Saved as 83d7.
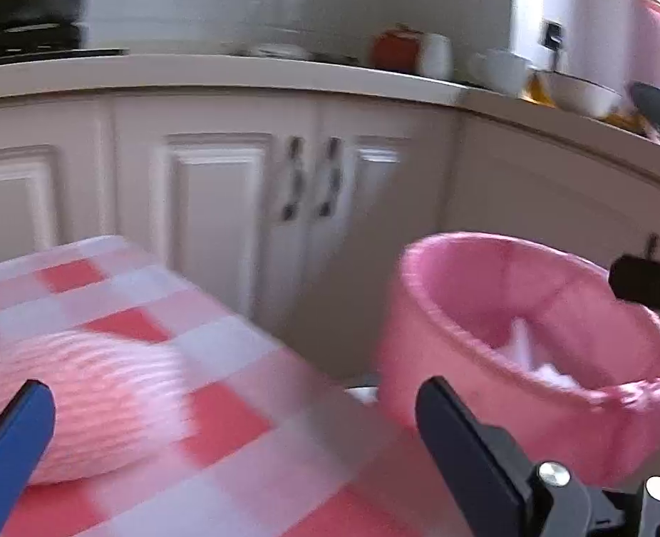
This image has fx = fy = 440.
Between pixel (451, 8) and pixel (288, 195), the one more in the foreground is pixel (288, 195).
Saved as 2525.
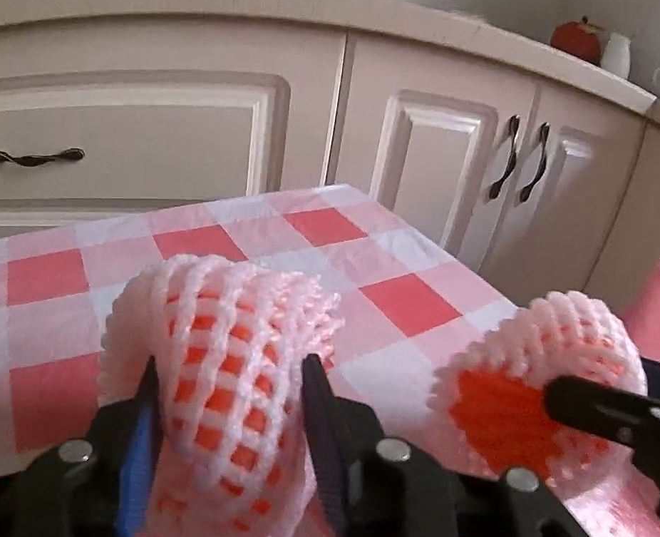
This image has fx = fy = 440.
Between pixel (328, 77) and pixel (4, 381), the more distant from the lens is pixel (328, 77).
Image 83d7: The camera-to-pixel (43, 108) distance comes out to 16.5 inches.
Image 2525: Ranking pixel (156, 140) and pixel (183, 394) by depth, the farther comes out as pixel (156, 140).
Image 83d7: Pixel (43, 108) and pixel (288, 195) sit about 14.7 inches from each other.
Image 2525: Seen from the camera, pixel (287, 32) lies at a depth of 17.2 inches.
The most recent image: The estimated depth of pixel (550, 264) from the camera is 29.9 inches.
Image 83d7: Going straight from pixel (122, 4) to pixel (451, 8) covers 32.3 inches.
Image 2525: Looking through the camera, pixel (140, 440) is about 3.1 inches away.
